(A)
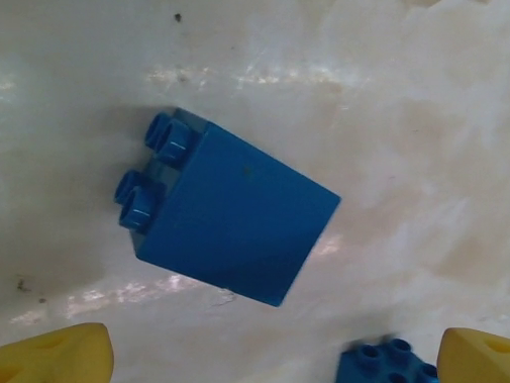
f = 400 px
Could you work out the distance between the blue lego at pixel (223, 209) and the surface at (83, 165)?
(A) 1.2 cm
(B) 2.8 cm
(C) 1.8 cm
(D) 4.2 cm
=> (D)
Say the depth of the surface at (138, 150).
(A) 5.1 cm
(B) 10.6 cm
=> (B)
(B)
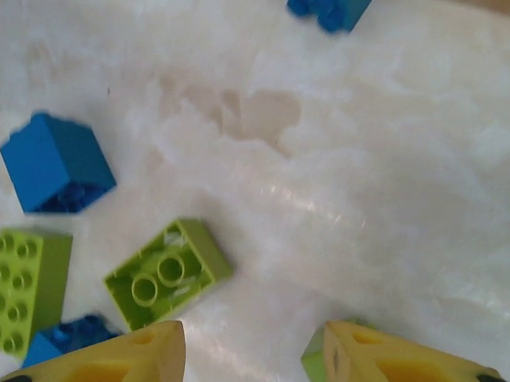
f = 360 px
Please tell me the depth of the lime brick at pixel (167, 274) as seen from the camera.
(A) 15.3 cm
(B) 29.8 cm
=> (A)
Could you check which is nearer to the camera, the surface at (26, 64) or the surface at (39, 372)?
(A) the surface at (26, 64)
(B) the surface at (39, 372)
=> (B)
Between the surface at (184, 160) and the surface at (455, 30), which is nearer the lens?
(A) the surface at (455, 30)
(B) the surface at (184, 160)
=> (A)
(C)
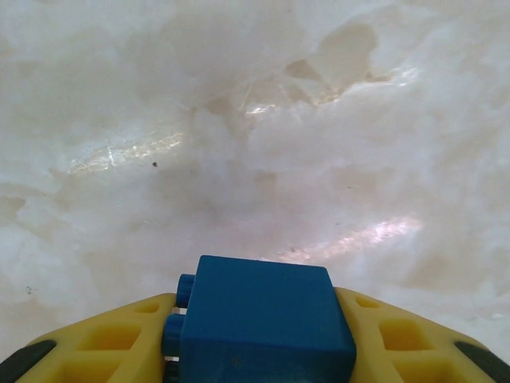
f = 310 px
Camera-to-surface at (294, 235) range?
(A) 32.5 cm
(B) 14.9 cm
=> (B)
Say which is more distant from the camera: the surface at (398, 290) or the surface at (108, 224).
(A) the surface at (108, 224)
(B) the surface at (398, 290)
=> (B)
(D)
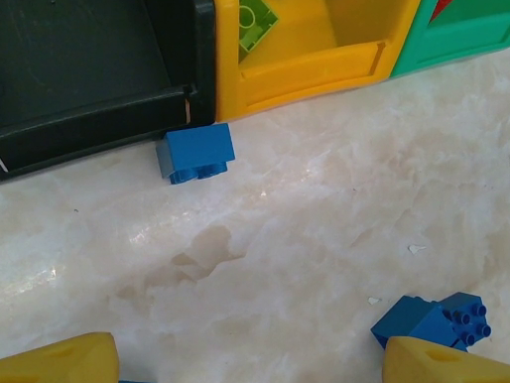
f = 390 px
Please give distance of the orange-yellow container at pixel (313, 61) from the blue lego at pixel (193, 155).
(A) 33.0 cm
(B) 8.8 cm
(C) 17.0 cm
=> (B)
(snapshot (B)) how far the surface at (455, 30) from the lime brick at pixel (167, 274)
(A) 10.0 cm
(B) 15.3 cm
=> (B)
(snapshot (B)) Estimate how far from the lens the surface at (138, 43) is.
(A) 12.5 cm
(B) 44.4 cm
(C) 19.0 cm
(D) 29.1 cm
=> (C)
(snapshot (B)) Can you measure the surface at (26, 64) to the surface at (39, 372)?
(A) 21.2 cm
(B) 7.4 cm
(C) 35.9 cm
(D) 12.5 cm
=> (A)
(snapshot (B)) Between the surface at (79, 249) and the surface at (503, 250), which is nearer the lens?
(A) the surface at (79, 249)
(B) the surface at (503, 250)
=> (B)
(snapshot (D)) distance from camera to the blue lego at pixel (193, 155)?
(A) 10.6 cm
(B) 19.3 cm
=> (B)
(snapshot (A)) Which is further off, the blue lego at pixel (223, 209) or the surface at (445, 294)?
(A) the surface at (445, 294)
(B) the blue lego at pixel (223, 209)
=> (A)
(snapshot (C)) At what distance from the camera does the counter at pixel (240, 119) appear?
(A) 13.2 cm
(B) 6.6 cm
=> (A)
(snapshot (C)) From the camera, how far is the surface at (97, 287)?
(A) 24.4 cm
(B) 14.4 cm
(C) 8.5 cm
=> (B)
